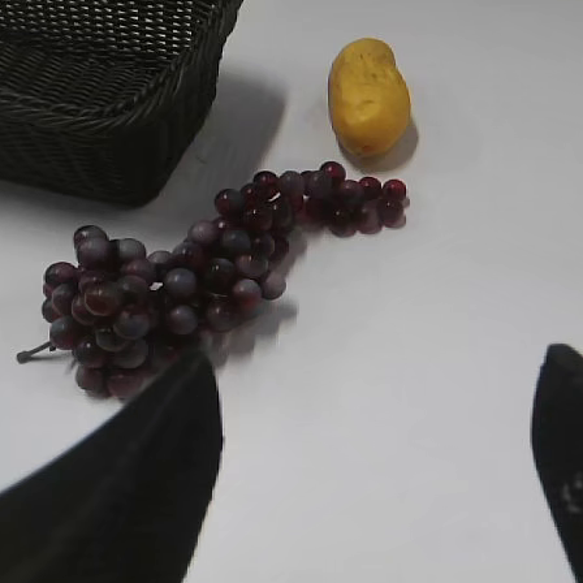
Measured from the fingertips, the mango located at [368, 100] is 369 millimetres away.
